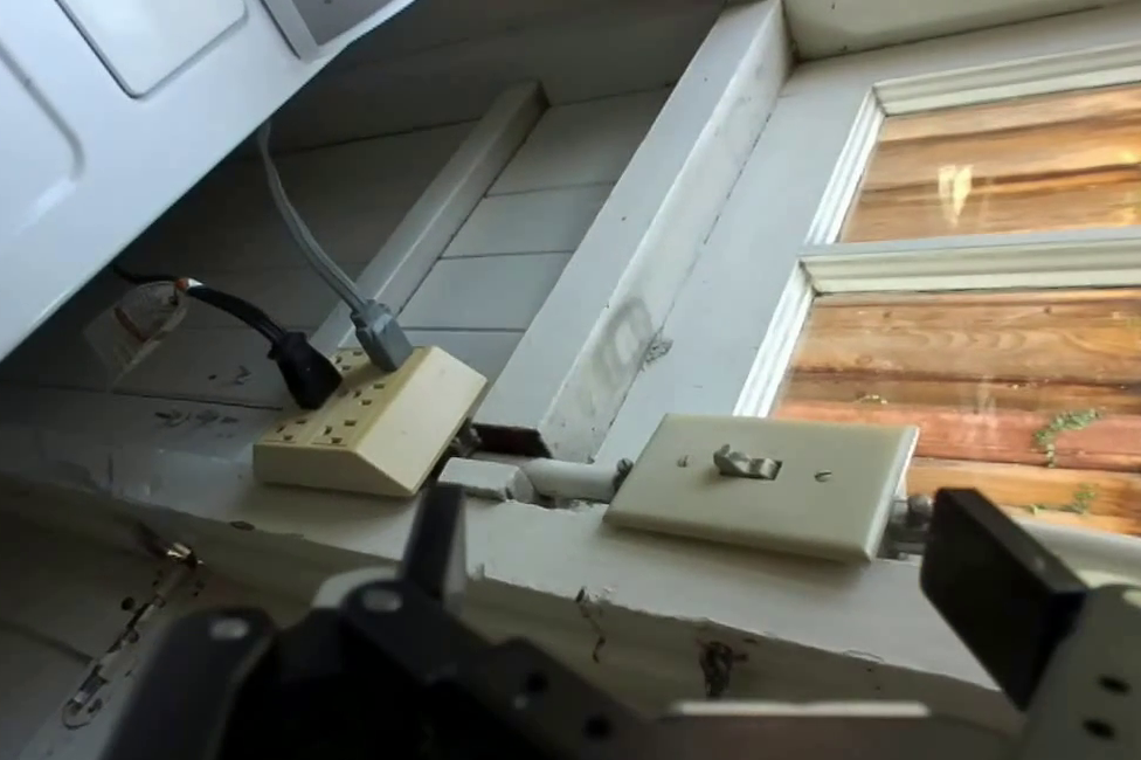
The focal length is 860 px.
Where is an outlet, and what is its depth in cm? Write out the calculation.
Position in the image: (361, 446)
Opposite edges: (322, 488), (416, 348)
Apparent size = √((416 − 322)² + (488 − 348)²) = 169 px
Real size ≈ 8.8 cm
Distance = focal length × real size ÷ apparent size = 860 × 8.8 ÷ 169 = 44.8 cm
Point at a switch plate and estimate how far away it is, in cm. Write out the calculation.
Position in the image: (802, 516)
Opposite edges: (627, 479), (900, 495)
Apparent size = √((900 − 627)² + (495 − 479)²) = 273 px
Real size ≈ 10.9 cm
Distance = focal length × real size ÷ apparent size = 860 × 10.9 ÷ 273 = 34.3 cm
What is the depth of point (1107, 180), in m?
0.47
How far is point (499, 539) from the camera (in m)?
0.39
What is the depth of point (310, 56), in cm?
49.5
